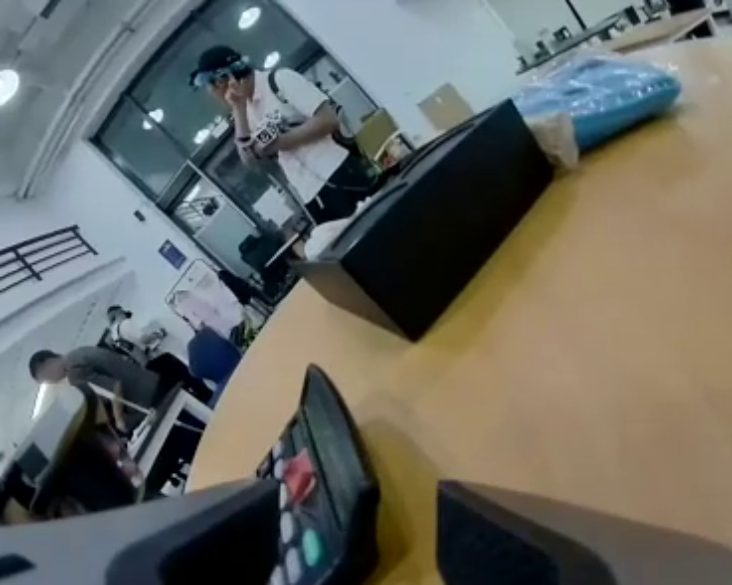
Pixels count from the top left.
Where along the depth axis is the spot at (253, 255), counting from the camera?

4317 millimetres

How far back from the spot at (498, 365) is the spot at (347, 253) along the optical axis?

45 millimetres

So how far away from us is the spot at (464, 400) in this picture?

148 millimetres

